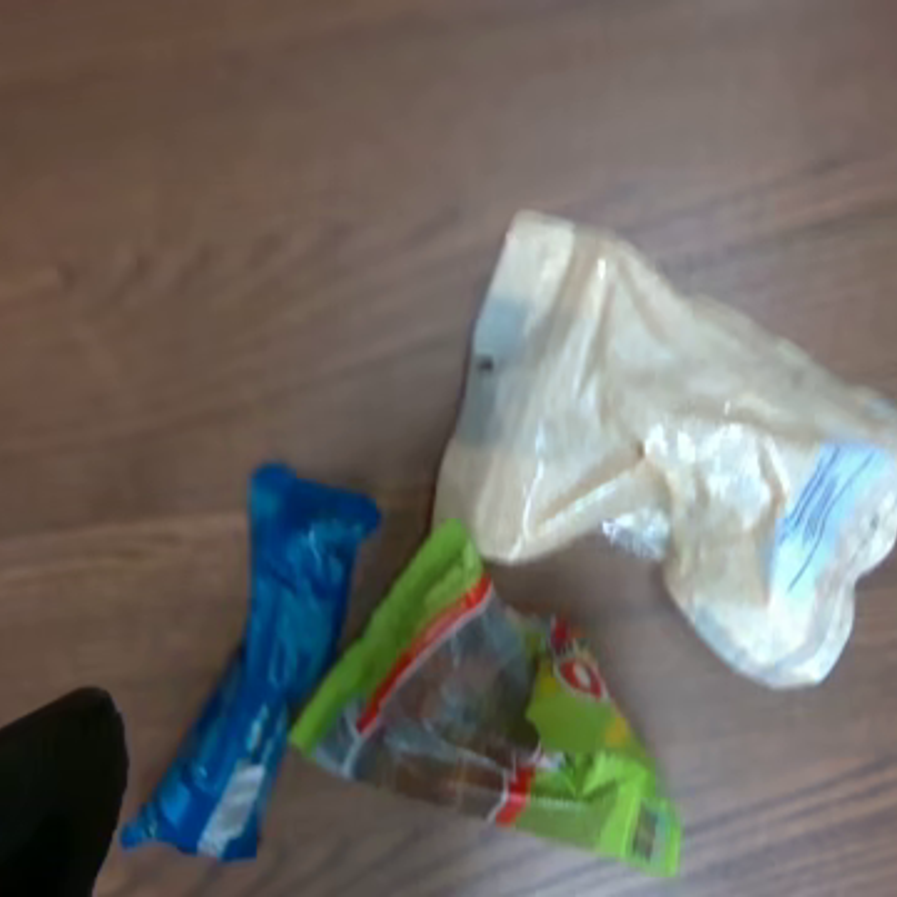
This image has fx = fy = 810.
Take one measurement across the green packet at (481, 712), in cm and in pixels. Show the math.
Physical span ≈ 16.9 cm
Endpoints: (367, 628), (676, 855)
Apparent span = √((676 - 367)² + (855 - 628)²) = 383 px
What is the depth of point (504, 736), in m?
0.323
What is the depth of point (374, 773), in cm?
34.5
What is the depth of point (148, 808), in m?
0.349
